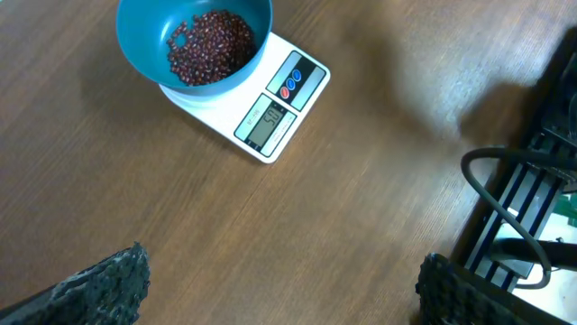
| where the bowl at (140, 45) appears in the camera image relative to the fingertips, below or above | above |
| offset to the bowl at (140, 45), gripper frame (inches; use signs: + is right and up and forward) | -6.8, 1.8, 11.4 |
